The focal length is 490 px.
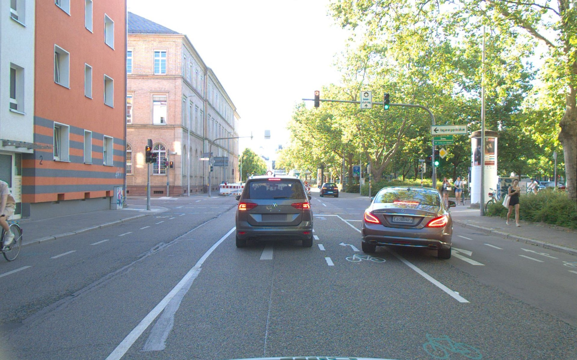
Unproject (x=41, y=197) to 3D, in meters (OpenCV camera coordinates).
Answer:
(-8.75, 0.68, 16.89)

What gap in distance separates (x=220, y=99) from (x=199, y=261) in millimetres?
60032

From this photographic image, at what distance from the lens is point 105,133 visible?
22.9 m

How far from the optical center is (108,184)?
920 inches

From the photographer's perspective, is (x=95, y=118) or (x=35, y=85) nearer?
(x=35, y=85)

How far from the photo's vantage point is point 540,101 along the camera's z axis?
21.0 meters

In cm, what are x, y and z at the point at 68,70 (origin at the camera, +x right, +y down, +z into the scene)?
(-886, -402, 1913)

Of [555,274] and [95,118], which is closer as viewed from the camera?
[555,274]

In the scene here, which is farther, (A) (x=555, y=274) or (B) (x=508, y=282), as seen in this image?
(A) (x=555, y=274)

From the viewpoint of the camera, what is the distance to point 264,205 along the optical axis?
34.5ft

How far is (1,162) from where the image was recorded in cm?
1447

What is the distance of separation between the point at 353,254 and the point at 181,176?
113 ft

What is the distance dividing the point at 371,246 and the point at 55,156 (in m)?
13.1

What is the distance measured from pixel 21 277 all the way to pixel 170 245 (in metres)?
4.22

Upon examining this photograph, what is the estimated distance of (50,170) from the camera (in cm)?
1753

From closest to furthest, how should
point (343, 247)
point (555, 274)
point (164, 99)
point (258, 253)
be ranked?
point (555, 274) → point (258, 253) → point (343, 247) → point (164, 99)

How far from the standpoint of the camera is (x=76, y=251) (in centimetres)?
1084

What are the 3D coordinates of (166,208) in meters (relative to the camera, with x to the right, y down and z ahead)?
(-7.04, 1.67, 26.93)

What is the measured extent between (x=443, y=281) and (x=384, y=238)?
1981mm

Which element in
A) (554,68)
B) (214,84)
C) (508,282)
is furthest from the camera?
(214,84)

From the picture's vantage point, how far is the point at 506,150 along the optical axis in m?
49.9

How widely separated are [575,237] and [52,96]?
17.6 m

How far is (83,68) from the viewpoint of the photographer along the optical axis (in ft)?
66.9
